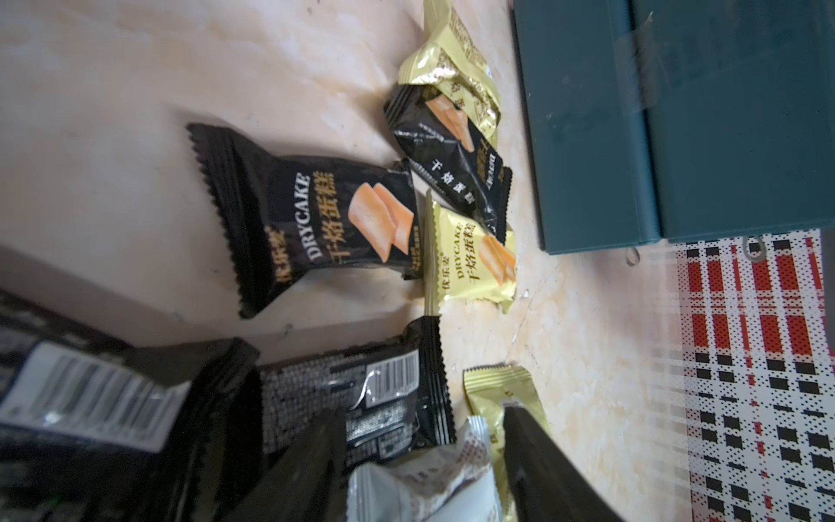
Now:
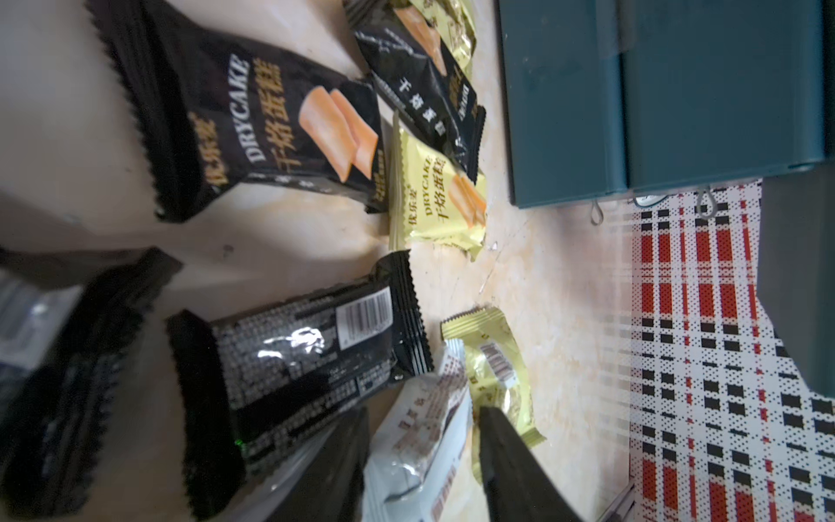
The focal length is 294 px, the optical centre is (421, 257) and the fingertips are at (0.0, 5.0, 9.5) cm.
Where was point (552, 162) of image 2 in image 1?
[581, 212]
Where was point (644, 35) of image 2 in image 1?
[667, 92]
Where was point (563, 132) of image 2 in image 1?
[591, 184]
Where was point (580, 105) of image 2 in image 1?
[607, 158]
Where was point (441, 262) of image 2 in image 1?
[473, 316]
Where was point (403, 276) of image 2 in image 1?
[432, 339]
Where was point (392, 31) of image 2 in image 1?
[425, 124]
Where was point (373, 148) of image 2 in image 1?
[409, 225]
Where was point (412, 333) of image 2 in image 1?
[437, 399]
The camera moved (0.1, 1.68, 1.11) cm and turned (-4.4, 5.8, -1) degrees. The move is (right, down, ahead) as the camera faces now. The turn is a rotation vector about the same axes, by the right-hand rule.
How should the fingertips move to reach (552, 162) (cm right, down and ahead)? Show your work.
In image 1: (581, 212)
Lens distortion: small, but non-square pixels can throw off triangulation
Estimated depth ≈ 20.5 cm
Right of the camera ≈ 9.1 cm
Down from the camera ≈ -6.2 cm
Offset = (right, down, depth) − fingertips = (9.1, -6.2, 20.5) − (0.0, 5.0, 9.5) = (9.1, -11.2, 11.0) cm
Between the fingers? no
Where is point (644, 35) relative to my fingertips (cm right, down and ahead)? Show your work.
In image 1: (667, 92)
Lens distortion: small
Corrected for the turn = (667, 92) rotated by (4.4, -5.8, 1) degrees = (632, 79)
Shift in y = 79 − 35 = 44 px
Pixels from centre = 79 − 257 = -178 px
Depth = (focal length × move down − pixels from centre × move ahead) / shift = (294 × 1.68 − (-178) × 1.11) / 44 = (493.92 − (-197.58)) / 44 = 691.5 / 44 = 15.7 cm
Right of the camera ≈ 11.9 cm
Down from the camera ≈ -11.2 cm
Offset = (right, down, depth) − fingertips = (11.9, -11.2, 15.7) − (0.0, 5.0, 9.5) = (11.9, -16.2, 6.2) cm
Between the fingers? no
